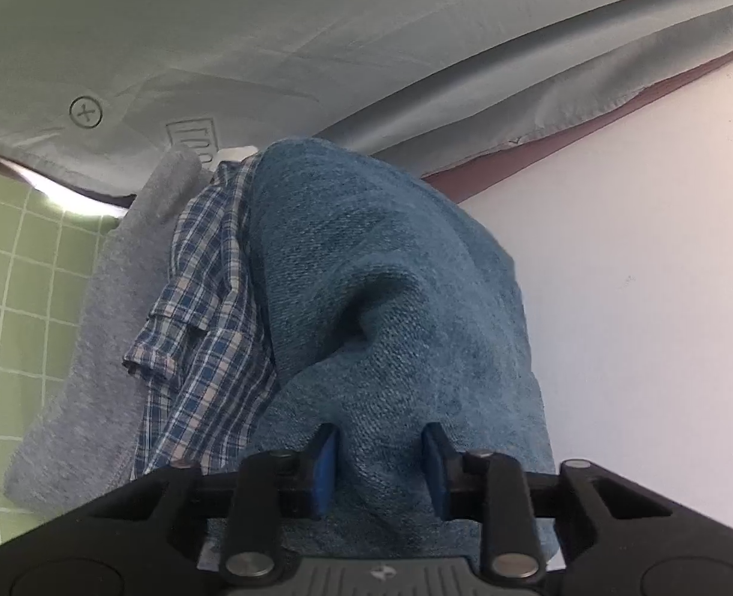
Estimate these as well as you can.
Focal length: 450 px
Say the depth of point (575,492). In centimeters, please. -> 7.8 centimeters.
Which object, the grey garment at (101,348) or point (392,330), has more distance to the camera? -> The grey garment at (101,348).
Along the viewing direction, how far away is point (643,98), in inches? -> 15.8 inches.
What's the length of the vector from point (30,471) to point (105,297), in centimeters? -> 10.1 centimeters.
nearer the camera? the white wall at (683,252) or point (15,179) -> Point (15,179).
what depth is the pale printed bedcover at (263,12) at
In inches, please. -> 11.0 inches.
